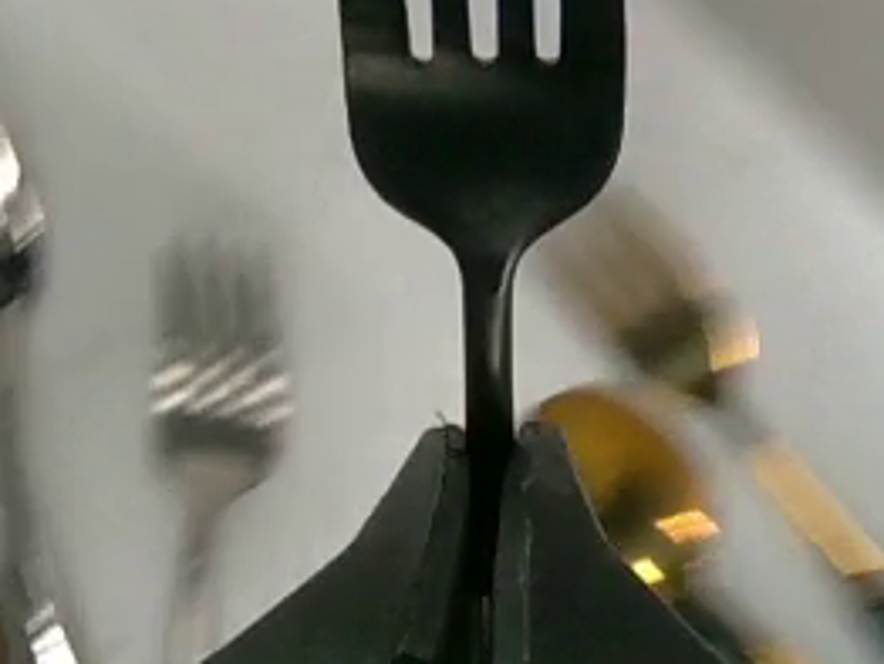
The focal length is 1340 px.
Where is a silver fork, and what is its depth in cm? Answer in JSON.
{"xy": [221, 382], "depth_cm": 28.3}
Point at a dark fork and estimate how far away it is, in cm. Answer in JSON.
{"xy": [484, 146], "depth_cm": 13.3}
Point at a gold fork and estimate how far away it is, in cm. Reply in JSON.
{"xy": [619, 257], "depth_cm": 27.9}
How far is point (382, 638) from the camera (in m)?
0.09
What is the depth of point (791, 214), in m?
0.28
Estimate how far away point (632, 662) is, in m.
0.08
